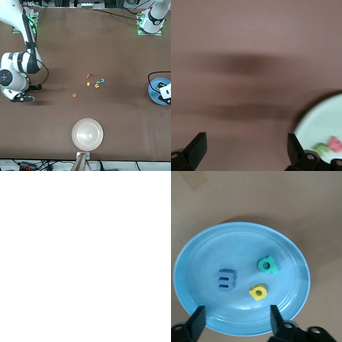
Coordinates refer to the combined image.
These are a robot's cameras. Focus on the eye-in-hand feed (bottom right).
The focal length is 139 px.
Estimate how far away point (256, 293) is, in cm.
22.1
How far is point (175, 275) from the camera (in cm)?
19.5
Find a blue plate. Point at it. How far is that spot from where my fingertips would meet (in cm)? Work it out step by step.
Where the fingertips would meet: pixel (238, 310), depth ~ 16.4 cm
Blue plate: pixel (196, 260), depth ~ 19.9 cm
Ahead = object depth - fingertip depth = 19.9 - 16.4 = 3.5 cm
Right of the fingertips ~ -6.3 cm
Down from the fingertips ~ -5.9 cm
Distance = sqrt(ahead**2 + right**2 + down**2) = sqrt(3.5**2 + (-6.3)**2 + (-5.9)**2) = 9.3 cm
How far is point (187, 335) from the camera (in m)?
0.098
